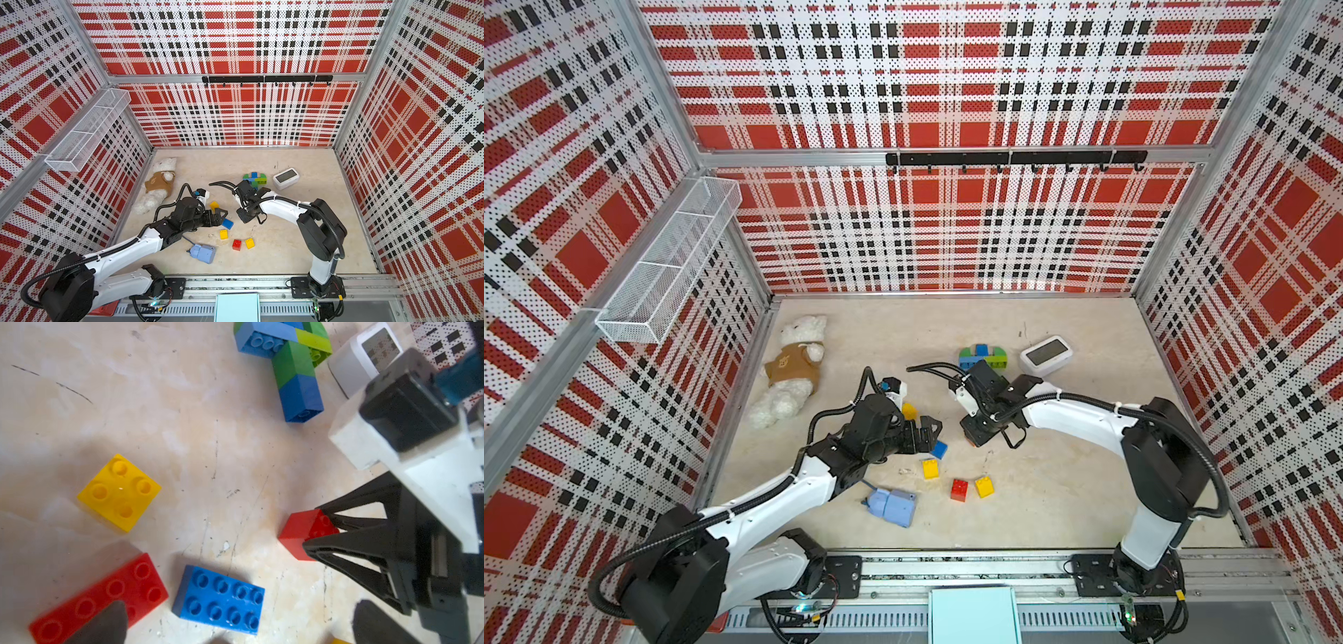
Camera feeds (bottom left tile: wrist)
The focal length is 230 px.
required lateral move for the blue oblong brick at pixel (219,598) ... Left
alignment offset from the gripper's centerline to the yellow square brick at pixel (119,492) ... Left: 6.7 centimetres, then up: 2.3 centimetres
viewer distance to the yellow square brick at pixel (119,492) ... 13.3 centimetres
the blue oblong brick at pixel (219,598) observed depth ... 16.8 centimetres
